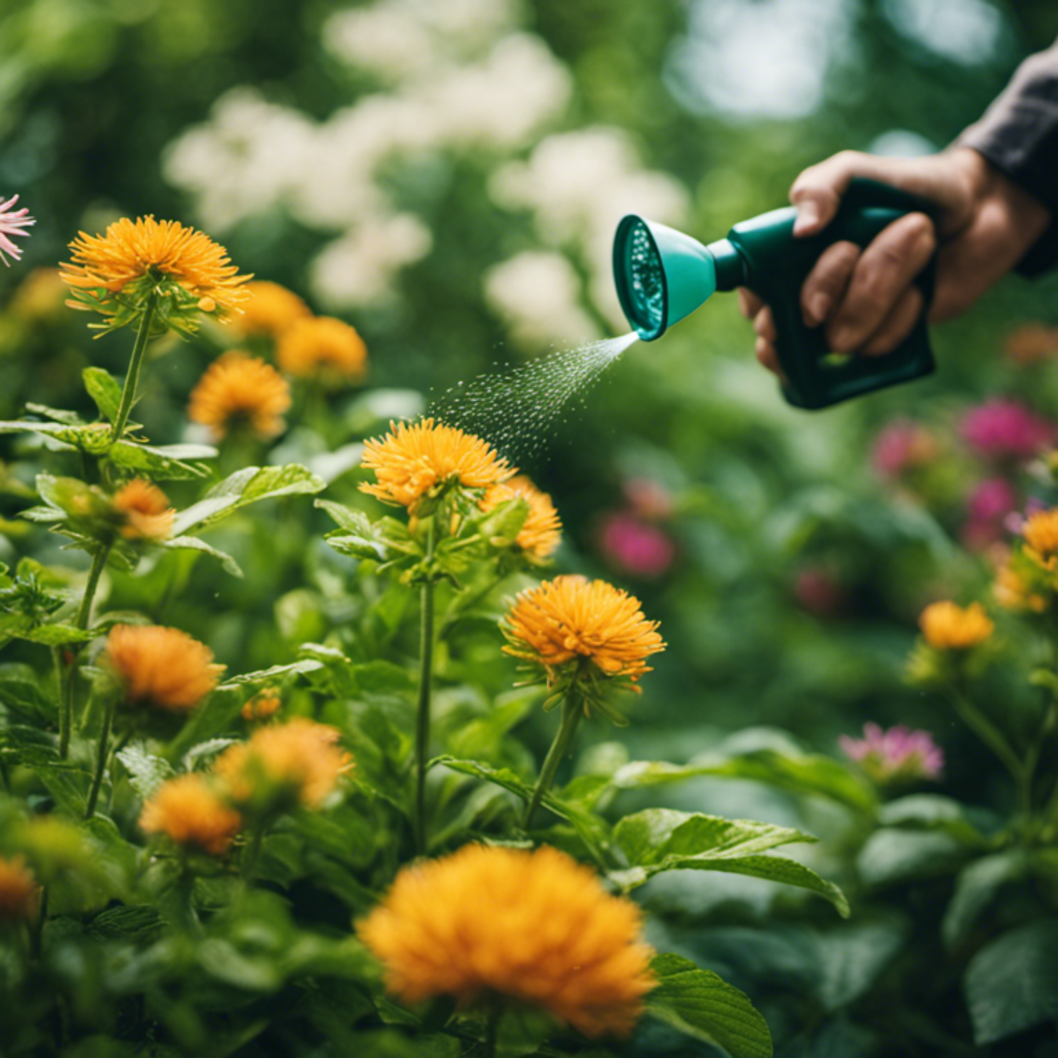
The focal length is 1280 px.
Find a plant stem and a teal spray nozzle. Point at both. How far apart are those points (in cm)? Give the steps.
Plant stem: pixel (423, 697), depth ≈ 48.3 cm
Teal spray nozzle: pixel (776, 278), depth ≈ 59.9 cm
Offset in the image plane ≈ 23.8 cm
Depth offset = 59.9 − 48.3 = 11.6 cm
Total distance = √(offset in the image plane² + depth offset²) = √(23.8² + 11.6²) = 26.5 cm
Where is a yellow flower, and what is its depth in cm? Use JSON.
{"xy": [514, 936], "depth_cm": 36.0}
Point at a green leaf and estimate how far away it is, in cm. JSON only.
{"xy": [762, 772], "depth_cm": 58.7}
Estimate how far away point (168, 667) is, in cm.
41.2
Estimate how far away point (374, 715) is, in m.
0.511
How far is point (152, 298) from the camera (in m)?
0.461
